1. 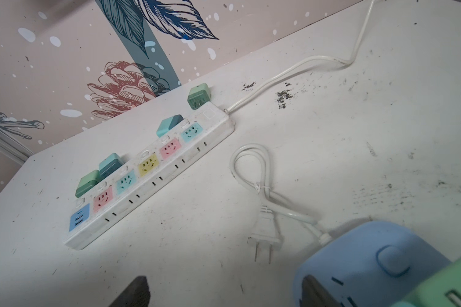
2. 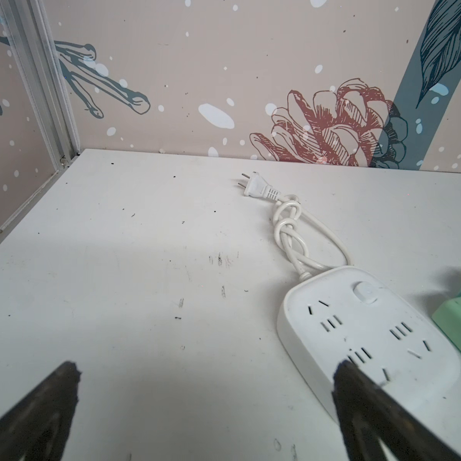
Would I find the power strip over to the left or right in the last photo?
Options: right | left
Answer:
right
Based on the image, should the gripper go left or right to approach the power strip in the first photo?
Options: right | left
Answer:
left
